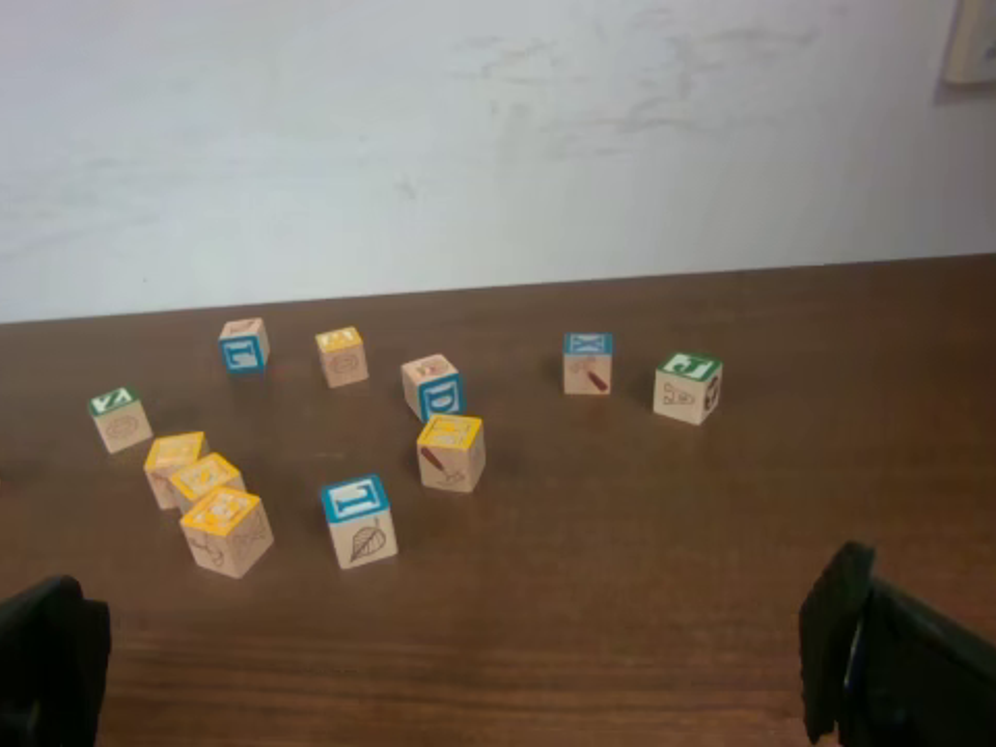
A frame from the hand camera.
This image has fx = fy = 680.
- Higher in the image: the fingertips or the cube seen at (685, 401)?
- The cube seen at (685, 401) is higher in the image.
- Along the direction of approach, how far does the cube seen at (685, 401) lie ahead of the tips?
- Roughly 11.7 inches ahead of the tips.
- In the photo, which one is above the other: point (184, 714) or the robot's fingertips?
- In the photo, the robot's fingertips are above point (184, 714).
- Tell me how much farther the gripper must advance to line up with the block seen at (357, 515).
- Approx. 7.8 inches.
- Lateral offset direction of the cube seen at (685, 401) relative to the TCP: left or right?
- Should be right.
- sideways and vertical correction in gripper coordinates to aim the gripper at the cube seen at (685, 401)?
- Aligning the claw with the cube seen at (685, 401) in the gripper's frame takes 6.4 inches to the right and 4.6 inches down.
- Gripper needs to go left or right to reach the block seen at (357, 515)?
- My answer: left.
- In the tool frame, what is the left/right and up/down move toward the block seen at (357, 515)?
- Move the gripper 1.2 inches to the left and 5.1 inches down.
